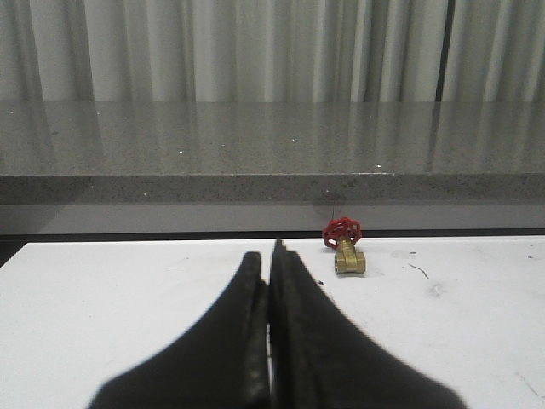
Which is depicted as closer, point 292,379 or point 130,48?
point 292,379

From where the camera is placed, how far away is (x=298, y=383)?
6.9 centimetres

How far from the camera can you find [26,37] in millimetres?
1097

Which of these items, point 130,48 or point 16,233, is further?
point 130,48

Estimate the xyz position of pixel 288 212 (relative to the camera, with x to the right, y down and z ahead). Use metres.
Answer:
(0.021, 0.038, 0.579)

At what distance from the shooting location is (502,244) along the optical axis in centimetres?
56.6

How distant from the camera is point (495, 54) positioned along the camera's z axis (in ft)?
3.713

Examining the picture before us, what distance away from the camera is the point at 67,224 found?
1.878ft

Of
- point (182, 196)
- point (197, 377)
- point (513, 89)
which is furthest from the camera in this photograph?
point (513, 89)

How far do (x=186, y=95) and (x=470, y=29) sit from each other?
0.788m

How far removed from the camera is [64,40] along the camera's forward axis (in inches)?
42.85

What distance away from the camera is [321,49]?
109.9 centimetres

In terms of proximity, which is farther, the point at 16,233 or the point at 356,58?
the point at 356,58

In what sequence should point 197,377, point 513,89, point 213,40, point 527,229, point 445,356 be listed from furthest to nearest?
point 513,89
point 213,40
point 527,229
point 445,356
point 197,377

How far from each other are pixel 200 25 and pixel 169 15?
0.091 meters

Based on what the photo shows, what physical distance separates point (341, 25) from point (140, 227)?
0.804m

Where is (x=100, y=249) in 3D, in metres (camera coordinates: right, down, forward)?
(-0.226, 0.084, 0.552)

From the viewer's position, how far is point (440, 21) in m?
1.090

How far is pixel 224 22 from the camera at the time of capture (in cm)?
108.8

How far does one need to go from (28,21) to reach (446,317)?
1177 millimetres

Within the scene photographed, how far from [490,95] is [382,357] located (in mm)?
1278

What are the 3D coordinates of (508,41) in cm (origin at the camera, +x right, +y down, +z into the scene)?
(63.9, -39.1, 114.1)

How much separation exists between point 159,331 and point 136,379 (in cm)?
36.8
